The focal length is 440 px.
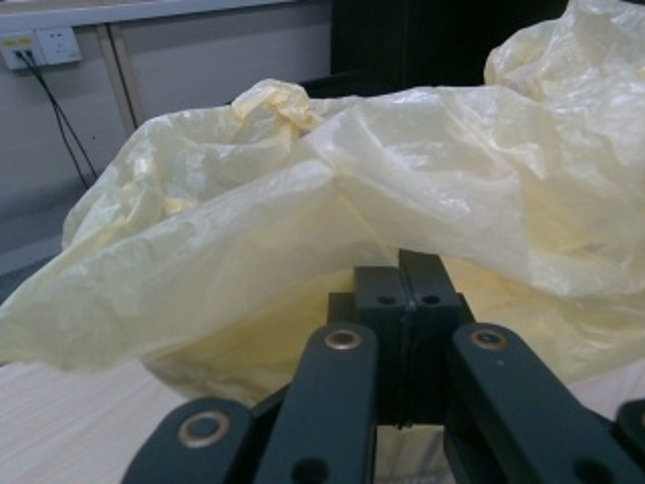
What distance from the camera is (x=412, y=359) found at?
8.2 centimetres

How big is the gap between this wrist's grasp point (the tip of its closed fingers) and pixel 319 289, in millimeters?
19

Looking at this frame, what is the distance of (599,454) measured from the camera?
4.7 cm

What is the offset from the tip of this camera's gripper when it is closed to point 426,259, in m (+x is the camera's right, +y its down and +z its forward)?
(0.008, -0.003, -0.009)

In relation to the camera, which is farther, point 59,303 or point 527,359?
point 59,303

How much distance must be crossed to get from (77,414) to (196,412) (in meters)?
0.399

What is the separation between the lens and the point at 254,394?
0.417ft

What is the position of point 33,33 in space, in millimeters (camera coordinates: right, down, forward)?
(-744, -539, 1168)

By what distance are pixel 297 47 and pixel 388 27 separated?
404mm

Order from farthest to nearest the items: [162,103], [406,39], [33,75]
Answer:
[162,103]
[406,39]
[33,75]

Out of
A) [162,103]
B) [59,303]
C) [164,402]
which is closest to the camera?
[59,303]

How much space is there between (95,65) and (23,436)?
123.7 cm

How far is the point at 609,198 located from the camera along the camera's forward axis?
0.372 feet

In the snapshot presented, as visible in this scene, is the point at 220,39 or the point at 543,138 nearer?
the point at 543,138

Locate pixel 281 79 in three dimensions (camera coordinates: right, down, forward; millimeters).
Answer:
(-160, -637, 1727)

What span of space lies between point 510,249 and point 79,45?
1.481m

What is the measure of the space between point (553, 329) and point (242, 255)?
0.294 ft

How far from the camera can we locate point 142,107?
1.468 m

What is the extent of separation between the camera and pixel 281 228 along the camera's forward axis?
0.334ft

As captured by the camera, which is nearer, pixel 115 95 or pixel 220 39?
pixel 115 95

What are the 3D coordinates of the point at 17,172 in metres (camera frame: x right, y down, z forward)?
(-0.917, -0.210, 1.367)

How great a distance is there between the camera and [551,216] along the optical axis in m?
0.119

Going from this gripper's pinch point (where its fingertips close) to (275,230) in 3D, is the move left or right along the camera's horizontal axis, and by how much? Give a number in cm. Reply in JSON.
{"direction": "left", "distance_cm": 2.7}

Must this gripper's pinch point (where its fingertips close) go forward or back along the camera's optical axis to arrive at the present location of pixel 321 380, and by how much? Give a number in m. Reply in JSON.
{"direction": "back", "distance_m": 0.048}

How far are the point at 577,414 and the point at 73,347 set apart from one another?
10.8 centimetres

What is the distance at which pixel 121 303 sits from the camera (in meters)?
0.107

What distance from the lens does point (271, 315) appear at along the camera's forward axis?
0.125 metres
